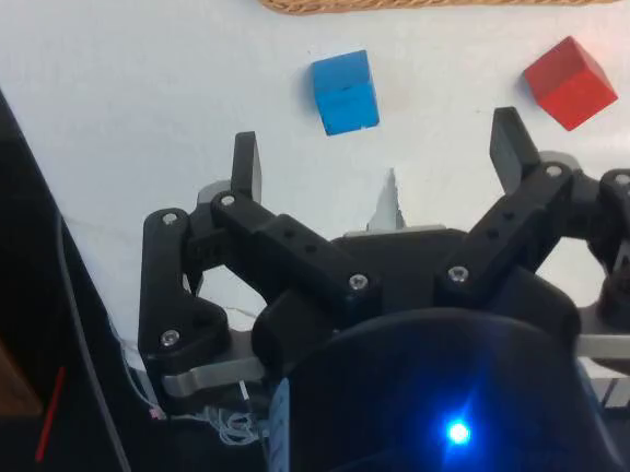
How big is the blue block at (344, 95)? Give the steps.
Physical span ≈ 6.7 cm
Edge pixels: (336, 57), (353, 131)
Apparent span = √((353 - 336)² + (131 - 57)²) = 76 px
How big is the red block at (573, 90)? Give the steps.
Physical span ≈ 6.7 cm
Edge pixels: (545, 53), (591, 114)
Apparent span = √((591 - 545)² + (114 - 53)²) = 76 px
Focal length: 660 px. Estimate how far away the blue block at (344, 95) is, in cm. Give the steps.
Depth = focal length × physical span / apparent span = 660 × 6.7 / 76 = 58.2 cm
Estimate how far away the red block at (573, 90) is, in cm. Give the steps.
Depth = focal length × physical span / apparent span = 660 × 6.7 / 76 = 58.2 cm
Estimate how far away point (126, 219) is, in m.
0.759
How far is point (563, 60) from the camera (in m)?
0.569
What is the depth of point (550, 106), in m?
0.573
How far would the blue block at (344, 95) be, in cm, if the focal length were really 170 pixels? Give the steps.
Depth = focal length × physical span / apparent span = 170 × 6.7 / 76 = 15.0 cm
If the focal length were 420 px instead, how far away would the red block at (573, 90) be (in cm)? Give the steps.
Depth = focal length × physical span / apparent span = 420 × 6.7 / 76 = 37.0 cm
